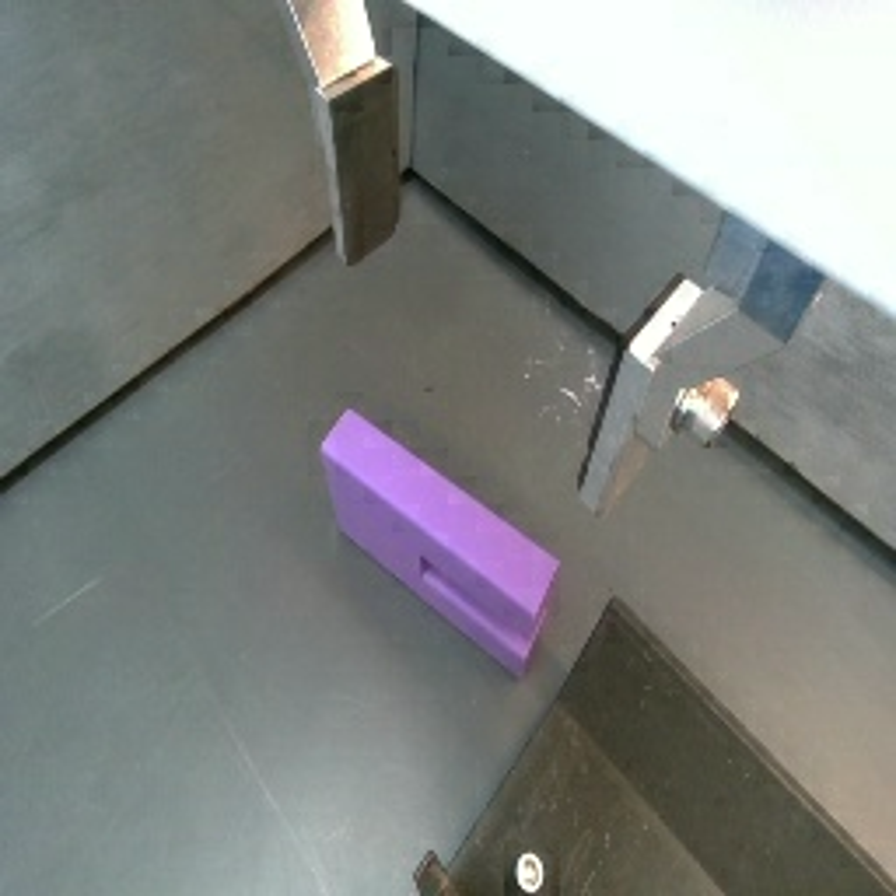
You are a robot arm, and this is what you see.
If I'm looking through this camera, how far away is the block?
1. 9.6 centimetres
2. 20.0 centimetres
2
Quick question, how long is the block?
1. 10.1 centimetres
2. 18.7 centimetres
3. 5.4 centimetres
1
